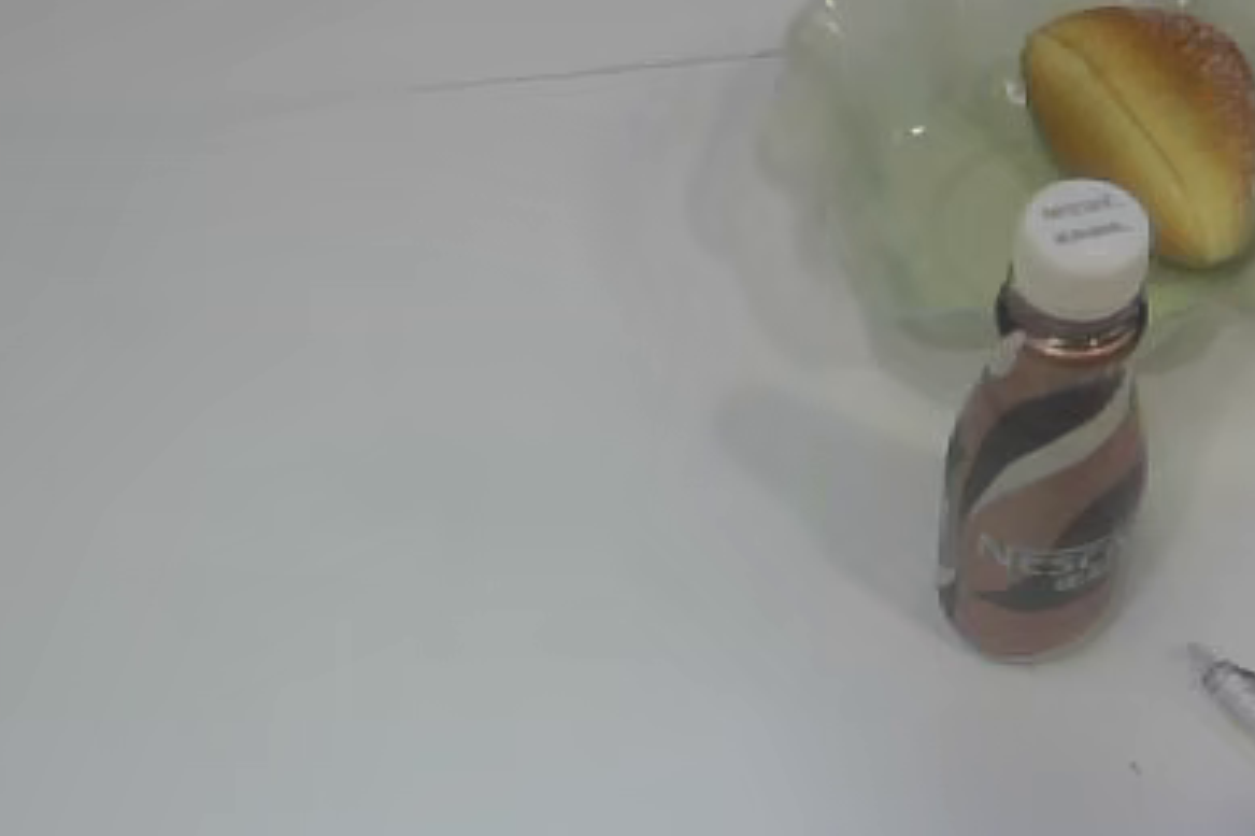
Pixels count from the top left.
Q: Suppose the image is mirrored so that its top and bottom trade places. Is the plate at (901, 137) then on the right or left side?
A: right
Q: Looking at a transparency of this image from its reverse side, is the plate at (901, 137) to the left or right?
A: left
